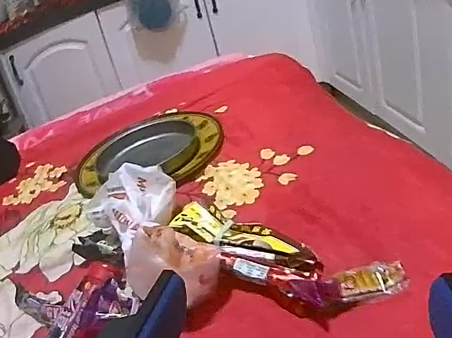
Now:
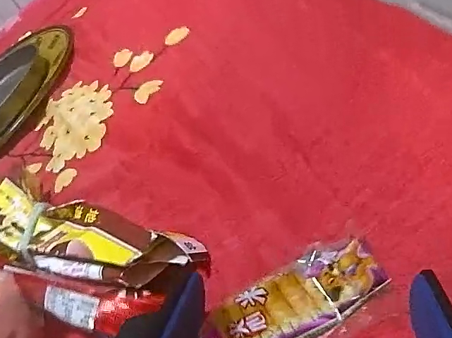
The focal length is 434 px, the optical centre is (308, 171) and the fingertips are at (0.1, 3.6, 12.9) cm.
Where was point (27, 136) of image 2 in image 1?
[189, 183]
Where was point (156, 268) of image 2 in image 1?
[298, 262]
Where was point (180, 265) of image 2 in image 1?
[310, 263]
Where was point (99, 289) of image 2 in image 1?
[269, 264]
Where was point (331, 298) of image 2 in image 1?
[383, 283]
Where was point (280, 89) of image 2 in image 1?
[365, 192]
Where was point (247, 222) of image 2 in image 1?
[342, 249]
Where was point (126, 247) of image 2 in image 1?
[292, 247]
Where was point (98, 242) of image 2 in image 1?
[276, 242]
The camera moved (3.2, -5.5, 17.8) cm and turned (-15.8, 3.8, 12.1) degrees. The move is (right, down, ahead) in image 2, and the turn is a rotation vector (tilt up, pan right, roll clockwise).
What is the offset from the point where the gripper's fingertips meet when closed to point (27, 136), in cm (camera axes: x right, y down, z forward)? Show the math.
Match in image 1: (189, 183)
Lens distortion: too large to triangulate
Depth by eye ≈ 25.5 cm
Right of the camera ≈ -19.5 cm
Down from the camera ≈ -2.4 cm
From the fingertips = (right, down, depth) − fingertips = (-19.5, -2.4, 25.5) − (0.1, 3.6, 12.9) = (-19.6, -6.0, 12.6) cm
Is that point where the fingertips would close? no
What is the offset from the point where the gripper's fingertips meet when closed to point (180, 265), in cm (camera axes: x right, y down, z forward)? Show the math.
Match in image 1: (310, 263)
Lens distortion: small
With the camera's turn undone = (310, 263) rotated by (15.8, -3.8, -12.1) degrees = (288, 143)
Parallax in y = 143 − 265 = -122 px
Pixels from centre = 143 − 171 = -28 px
Depth = (focal length × move down − pixels from centre × move ahead) / parallax = (434 × (-5.5) − (-28) × 17.8) / (-122) = (-2387 − (-498.4)) / (-122) = -1888.6 / (-122) = 15.5 cm
Right of the camera ≈ -4.8 cm
Down from the camera ≈ 3.5 cm
From the fingertips = (right, down, depth) − fingertips = (-4.8, 3.5, 15.5) − (0.1, 3.6, 12.9) = (-4.9, -0.1, 2.6) cm
Is that point where the fingertips would close? no
